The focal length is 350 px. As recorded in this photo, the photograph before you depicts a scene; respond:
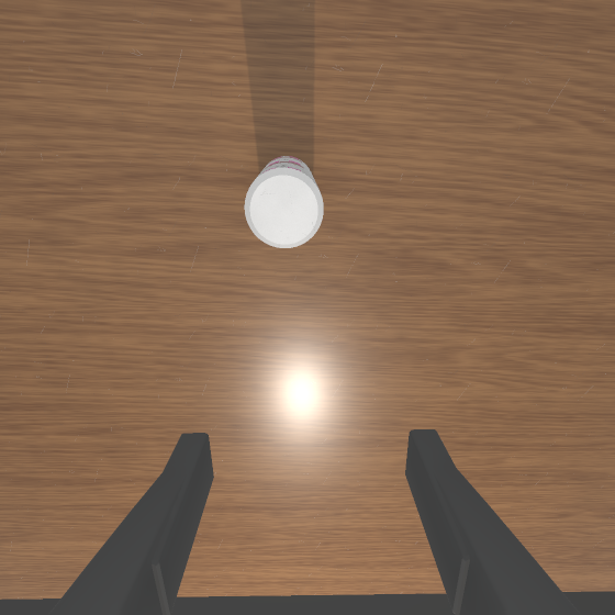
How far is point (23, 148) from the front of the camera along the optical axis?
330 millimetres

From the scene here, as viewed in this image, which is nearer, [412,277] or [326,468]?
[412,277]

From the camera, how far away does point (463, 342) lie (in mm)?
444

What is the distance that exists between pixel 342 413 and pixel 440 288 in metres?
0.22

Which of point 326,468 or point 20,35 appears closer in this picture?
point 20,35

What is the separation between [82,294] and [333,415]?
345 millimetres

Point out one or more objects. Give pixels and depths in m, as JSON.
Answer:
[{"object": "can", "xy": [284, 203], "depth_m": 0.230}]

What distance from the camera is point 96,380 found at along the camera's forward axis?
1.474ft

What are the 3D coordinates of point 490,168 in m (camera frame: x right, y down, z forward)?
(0.183, -0.139, 0.353)

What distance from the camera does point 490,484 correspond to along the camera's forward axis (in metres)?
0.57

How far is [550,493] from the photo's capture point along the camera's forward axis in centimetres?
58.4

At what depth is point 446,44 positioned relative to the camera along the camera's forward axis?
0.31m

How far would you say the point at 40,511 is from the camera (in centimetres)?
55.6

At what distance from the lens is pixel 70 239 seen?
369 mm

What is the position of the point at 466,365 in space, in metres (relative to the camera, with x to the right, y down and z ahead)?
(0.207, 0.075, 0.460)

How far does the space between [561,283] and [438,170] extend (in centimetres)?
20.8

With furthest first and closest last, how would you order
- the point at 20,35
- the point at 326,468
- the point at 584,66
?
the point at 326,468, the point at 584,66, the point at 20,35

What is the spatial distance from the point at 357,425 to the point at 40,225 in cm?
44.9
